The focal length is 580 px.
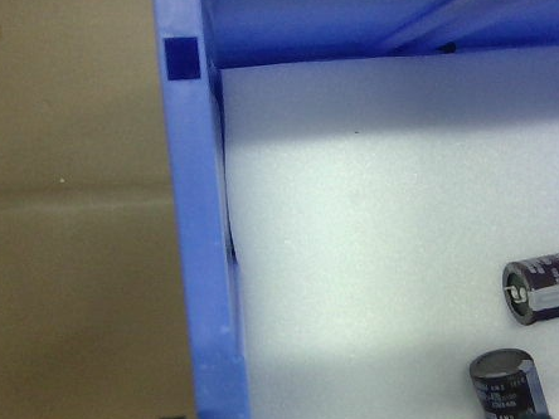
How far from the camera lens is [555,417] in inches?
11.35

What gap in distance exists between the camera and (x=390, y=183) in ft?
0.875

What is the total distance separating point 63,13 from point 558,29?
8.31 inches

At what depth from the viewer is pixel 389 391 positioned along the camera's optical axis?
279mm

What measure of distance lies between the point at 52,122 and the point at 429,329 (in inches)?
7.91

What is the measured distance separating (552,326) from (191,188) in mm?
215

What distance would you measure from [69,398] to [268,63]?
0.186m

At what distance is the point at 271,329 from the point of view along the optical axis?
26.8cm

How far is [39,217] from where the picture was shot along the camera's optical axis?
0.906 feet

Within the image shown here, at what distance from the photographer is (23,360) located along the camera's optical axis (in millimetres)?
283

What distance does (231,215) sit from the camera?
0.260 meters

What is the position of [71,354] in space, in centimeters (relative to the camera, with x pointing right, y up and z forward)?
(-10.0, -7.0, 28.4)

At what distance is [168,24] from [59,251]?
171 millimetres

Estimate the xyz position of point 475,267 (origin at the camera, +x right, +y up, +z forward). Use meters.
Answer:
(0.094, -0.028, 0.274)

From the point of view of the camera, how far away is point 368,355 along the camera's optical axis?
0.902ft

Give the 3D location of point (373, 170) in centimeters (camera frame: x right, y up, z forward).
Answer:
(4.3, 1.8, 26.5)

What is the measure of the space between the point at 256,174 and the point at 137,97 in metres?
0.067

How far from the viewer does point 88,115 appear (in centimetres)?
27.3
